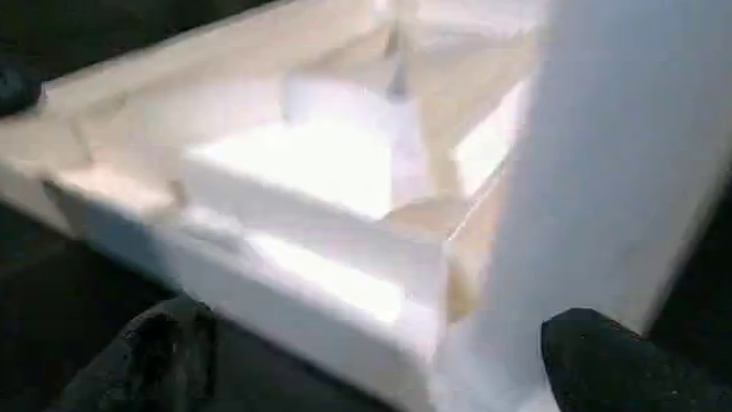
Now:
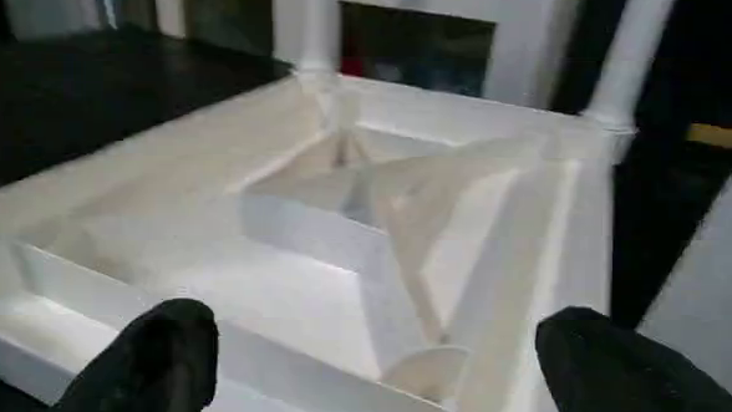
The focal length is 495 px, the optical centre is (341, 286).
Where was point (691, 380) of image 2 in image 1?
on the gripper
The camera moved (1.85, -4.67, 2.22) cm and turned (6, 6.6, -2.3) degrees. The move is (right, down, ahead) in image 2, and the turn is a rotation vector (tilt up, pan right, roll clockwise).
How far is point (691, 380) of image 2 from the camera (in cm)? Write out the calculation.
In image 1: it moves with the camera, so can't triangulate
Depth: about 7.8 cm
